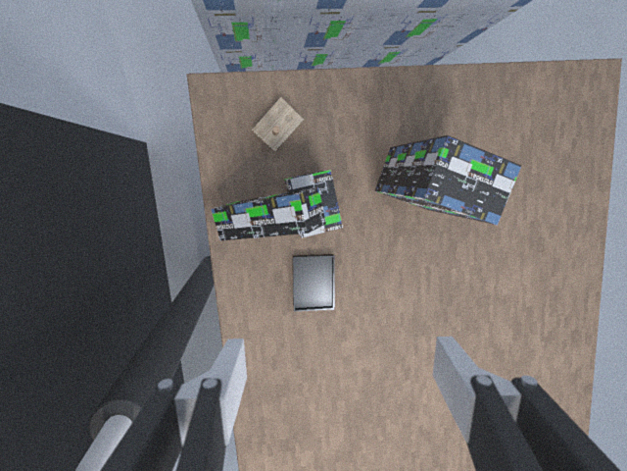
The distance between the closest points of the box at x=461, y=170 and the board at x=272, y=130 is 14.3 cm.
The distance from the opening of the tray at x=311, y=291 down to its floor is 1.0 cm.
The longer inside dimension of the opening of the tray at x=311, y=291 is 8.6 cm.
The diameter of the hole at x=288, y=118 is 1.0 cm.
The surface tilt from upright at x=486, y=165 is 90°.
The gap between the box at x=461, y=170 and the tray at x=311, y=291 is 12.1 cm.
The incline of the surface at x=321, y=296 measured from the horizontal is 0°.
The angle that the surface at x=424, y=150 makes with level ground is 90°.
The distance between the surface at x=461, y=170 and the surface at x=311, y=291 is 29.8 cm.
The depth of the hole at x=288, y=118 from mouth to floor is 0.5 cm.
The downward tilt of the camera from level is 77°.
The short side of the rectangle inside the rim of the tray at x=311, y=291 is 6.3 cm.
